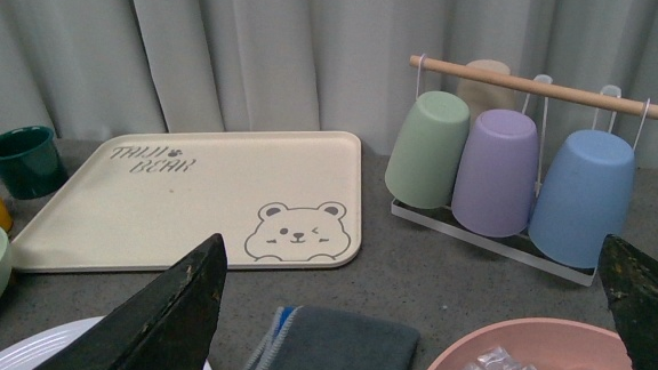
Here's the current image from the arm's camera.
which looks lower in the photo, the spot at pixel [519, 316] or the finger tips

the spot at pixel [519, 316]

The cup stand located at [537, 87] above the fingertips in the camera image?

yes

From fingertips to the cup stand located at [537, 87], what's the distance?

408 mm

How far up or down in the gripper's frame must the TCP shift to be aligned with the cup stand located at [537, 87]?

down by 113 mm

